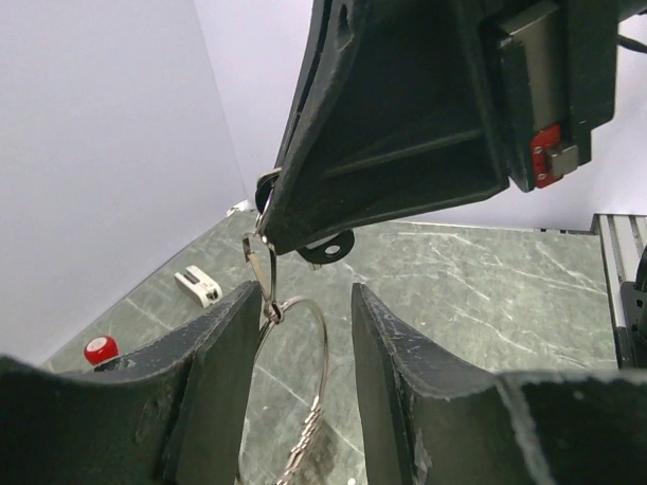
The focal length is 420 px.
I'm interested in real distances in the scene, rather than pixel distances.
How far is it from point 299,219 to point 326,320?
450 mm

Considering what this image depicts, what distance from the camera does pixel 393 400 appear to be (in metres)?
0.062

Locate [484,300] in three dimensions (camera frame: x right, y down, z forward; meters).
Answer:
(0.216, 0.077, 0.555)

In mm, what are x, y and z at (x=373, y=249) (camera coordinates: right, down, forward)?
(85, 12, 711)

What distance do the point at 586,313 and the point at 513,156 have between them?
0.488m

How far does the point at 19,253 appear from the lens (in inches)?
22.67

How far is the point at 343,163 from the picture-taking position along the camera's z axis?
4.93 inches

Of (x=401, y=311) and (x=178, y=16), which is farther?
(x=178, y=16)

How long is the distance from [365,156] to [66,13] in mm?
673

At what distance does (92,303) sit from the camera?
0.682 m

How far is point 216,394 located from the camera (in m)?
0.086

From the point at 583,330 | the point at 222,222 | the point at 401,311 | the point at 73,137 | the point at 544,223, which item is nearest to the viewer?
the point at 583,330

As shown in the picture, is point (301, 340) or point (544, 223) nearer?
point (301, 340)

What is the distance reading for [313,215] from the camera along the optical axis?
5.47 inches

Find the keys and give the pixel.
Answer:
[262, 265]

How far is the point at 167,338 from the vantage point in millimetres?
93

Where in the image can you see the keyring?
(325, 362)

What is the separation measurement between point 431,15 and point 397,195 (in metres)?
0.054

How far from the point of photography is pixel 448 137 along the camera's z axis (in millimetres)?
113
